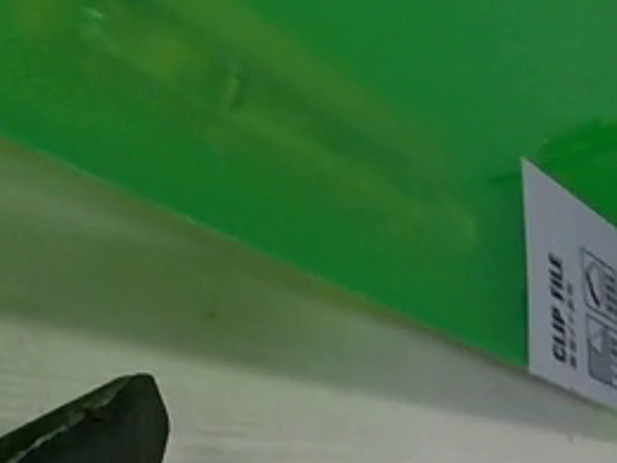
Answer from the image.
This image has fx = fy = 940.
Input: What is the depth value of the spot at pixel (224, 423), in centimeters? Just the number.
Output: 20.9
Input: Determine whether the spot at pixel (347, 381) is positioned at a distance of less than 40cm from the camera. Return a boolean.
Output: True
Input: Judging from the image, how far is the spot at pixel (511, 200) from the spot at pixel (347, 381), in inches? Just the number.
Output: 2.3
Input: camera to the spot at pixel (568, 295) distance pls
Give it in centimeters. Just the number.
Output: 21.7
